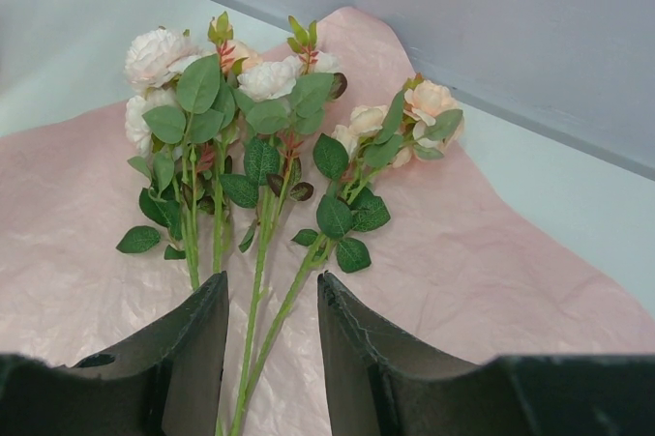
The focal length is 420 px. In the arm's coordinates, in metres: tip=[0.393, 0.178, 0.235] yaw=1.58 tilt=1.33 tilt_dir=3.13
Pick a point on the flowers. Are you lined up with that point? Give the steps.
Flowers: at (255, 145)
Where the gripper would land if it went straight down: (257, 367)
Gap right in the image ~ -0.005 m
Gap up in the image ~ 0.189 m
Image right, in the arm's axes = (cos(yaw), sin(yaw)) = (cos(1.58), sin(1.58)) = (-0.009, 1.000)
Image up, in the arm's axes = (-sin(yaw), cos(yaw)) = (-1.000, -0.009)
Move = gap right * image right + gap up * image up = -0.005 * (-0.009, 1.000) + 0.189 * (-1.000, -0.009) = (-0.189, -0.007) m
Goal = tip + move = (0.393, 0.178) + (-0.189, -0.007) = (0.204, 0.171) m
Distance to move = sqrt((-0.189)**2 + (-0.007)**2) = 0.189 m
Lined up (within 0.02 m)? 0.189 >= 0.02, so no
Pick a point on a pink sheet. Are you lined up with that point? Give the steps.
Pink sheet: at (14, 243)
Where the gripper would land if it went straight down: (257, 367)
Gap right in the image ~ -0.222 m
Gap up in the image ~ 0.106 m
Image right, in the arm's axes = (cos(yaw), sin(yaw)) = (cos(1.58), sin(1.58)) = (-0.009, 1.000)
Image up, in the arm's axes = (-sin(yaw), cos(yaw)) = (-1.000, -0.009)
Move = gap right * image right + gap up * image up = -0.222 * (-0.009, 1.000) + 0.106 * (-1.000, -0.009) = (-0.104, -0.223) m
Goal = tip + move = (0.393, 0.178) + (-0.104, -0.223) = (0.289, -0.045) m
Distance to move = sqrt((-0.104)**2 + (-0.223)**2) = 0.246 m
Lined up (within 0.02 m)? 0.246 >= 0.02, so no
